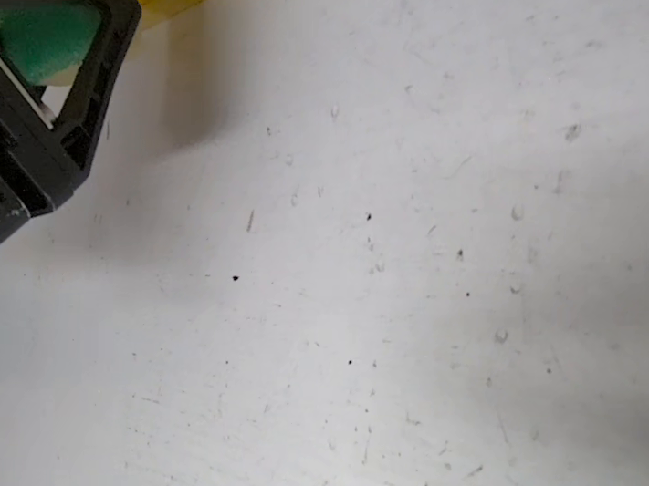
Q: farther from camera: the point at <270, 398> than the point at <256, 13>?
[1] No [2] Yes
A: [1] No
Q: Could you check which is nearer to the camera, the point at <438, 170> or the point at <614, 341>?
[1] the point at <438, 170> [2] the point at <614, 341>
A: [2] the point at <614, 341>
Q: Let me know the depth of the point at <416, 405>.
[1] 0.272 m [2] 0.711 m [3] 0.168 m [4] 0.440 m
A: [3] 0.168 m
Q: What's the camera depth reading for the point at <505, 243>?
[1] 0.153 m [2] 0.080 m
A: [1] 0.153 m
Q: Between the point at <614, 341> and the point at <505, 243>, how far is it?
[1] 0.018 m [2] 0.038 m
A: [2] 0.038 m
Q: Distance from the point at <416, 405> to the point at <256, 13>?
[1] 0.324 m [2] 1.285 m [3] 0.163 m [4] 0.645 m
A: [3] 0.163 m
Q: How far is the point at <4, 444> away from the point at <438, 170>?
[1] 0.785 m [2] 1.419 m [3] 0.434 m
A: [3] 0.434 m
Q: Checking: how far is the point at <4, 444> from my camera right now?
[1] 0.481 m [2] 0.815 m
A: [1] 0.481 m
